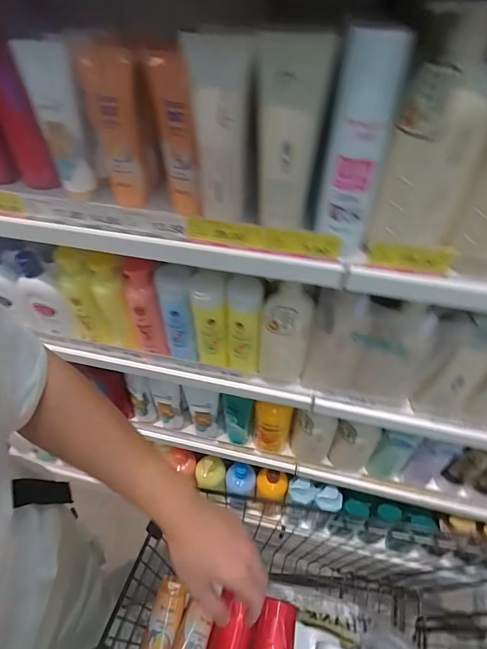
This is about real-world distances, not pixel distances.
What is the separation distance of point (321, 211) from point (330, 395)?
1.176 ft

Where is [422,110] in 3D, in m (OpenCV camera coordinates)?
(0.160, -0.191, 0.324)

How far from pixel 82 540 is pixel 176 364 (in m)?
0.36

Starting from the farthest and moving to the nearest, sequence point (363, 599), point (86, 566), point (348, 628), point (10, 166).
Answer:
1. point (363, 599)
2. point (348, 628)
3. point (86, 566)
4. point (10, 166)

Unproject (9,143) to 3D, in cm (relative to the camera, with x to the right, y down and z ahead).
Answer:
(-35.3, -27.3, 54.8)

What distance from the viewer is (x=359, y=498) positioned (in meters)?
0.98

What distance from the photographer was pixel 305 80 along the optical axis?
1.141ft

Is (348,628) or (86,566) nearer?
(86,566)

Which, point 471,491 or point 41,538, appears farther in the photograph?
point 471,491

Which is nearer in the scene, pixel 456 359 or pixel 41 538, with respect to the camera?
pixel 41 538

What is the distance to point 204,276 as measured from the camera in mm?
573

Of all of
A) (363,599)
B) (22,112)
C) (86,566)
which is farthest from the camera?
(363,599)

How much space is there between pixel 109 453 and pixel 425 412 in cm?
51.9

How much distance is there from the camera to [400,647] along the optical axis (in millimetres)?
675

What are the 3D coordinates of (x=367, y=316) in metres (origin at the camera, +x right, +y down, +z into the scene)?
(0.174, -0.012, 0.509)

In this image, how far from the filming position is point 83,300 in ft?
2.13

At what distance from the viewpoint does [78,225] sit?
20.13 inches

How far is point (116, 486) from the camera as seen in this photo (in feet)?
1.29

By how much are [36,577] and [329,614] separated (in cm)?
58.2

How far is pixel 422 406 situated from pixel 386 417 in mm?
62

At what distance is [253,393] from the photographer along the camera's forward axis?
2.264 ft

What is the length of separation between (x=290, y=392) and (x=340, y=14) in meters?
0.54

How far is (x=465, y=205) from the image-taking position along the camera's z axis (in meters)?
0.39
